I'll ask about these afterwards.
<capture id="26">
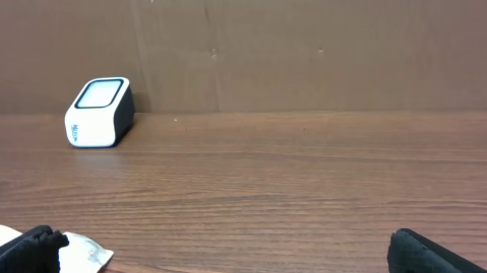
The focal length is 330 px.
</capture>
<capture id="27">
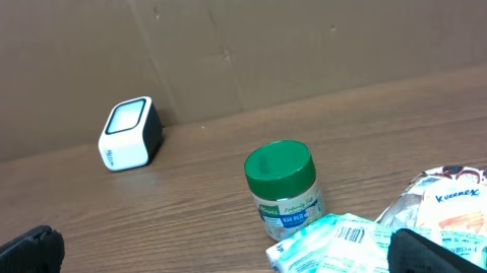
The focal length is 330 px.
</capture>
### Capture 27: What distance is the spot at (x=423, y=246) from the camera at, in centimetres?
8.2 centimeters

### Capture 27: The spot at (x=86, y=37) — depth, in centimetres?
63.5 centimeters

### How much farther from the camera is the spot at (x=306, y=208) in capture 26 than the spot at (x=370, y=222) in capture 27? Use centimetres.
13.5 centimeters

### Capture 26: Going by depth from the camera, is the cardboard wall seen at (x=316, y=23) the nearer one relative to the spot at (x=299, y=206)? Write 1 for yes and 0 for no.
0

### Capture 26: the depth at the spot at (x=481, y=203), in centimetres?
37.1 centimeters

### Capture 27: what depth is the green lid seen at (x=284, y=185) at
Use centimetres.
28.9 centimeters

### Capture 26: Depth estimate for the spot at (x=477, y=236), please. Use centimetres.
32.9 centimeters

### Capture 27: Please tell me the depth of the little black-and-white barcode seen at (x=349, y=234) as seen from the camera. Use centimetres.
25.0 centimeters

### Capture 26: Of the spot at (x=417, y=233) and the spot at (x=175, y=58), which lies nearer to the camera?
the spot at (x=417, y=233)

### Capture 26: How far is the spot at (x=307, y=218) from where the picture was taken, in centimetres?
36.9 centimeters

